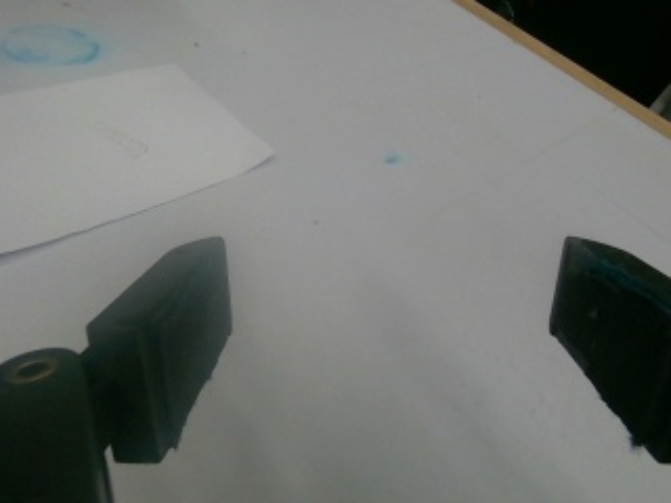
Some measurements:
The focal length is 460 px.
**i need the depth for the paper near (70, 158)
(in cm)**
21.4 cm.

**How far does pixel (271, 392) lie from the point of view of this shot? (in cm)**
16.4 cm.

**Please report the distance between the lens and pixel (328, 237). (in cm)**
21.7 cm.

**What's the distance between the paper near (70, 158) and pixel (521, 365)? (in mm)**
225 mm.

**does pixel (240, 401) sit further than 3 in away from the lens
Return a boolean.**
True

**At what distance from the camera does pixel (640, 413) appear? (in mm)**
73 mm.

